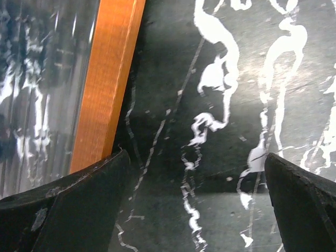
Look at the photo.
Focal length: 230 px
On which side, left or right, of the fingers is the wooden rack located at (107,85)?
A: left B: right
A
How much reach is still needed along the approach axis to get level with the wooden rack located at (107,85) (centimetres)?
1.8 centimeters
